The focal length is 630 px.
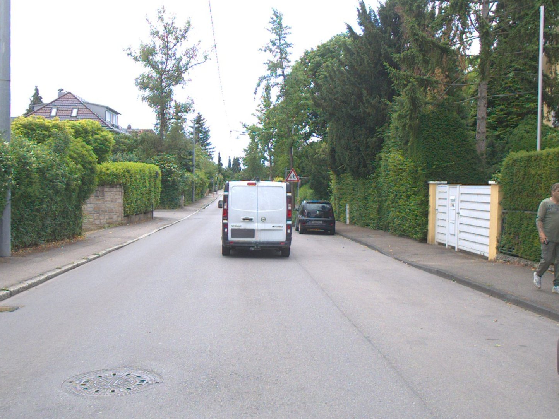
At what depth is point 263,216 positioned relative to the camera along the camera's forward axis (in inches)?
618

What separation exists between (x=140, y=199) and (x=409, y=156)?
16172 millimetres

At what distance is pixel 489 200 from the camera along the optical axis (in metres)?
16.8

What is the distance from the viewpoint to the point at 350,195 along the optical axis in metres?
35.2

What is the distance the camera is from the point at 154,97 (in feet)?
176

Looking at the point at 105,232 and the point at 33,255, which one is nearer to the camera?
the point at 33,255

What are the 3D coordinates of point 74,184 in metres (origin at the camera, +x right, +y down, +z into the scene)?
(-6.18, -0.72, 18.61)

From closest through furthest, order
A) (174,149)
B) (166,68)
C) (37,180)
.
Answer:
(37,180)
(166,68)
(174,149)

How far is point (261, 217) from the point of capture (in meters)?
15.7

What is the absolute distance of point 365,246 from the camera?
20792 millimetres

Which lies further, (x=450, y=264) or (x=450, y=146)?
(x=450, y=146)

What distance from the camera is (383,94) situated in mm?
28878

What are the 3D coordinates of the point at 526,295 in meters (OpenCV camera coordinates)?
(3.81, 1.27, 9.83)

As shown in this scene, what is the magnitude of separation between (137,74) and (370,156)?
2912 cm

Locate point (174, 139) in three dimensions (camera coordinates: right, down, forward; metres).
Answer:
(-9.79, -6.20, 57.95)

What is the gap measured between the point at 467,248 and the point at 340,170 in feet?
62.6

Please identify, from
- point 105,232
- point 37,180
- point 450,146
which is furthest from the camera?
point 105,232

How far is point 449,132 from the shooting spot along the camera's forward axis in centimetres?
2103

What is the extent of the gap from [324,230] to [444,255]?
12.6 meters

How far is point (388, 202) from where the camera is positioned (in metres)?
26.3

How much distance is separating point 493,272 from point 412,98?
9182 mm

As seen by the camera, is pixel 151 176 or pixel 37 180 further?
pixel 151 176

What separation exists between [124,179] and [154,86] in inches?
988
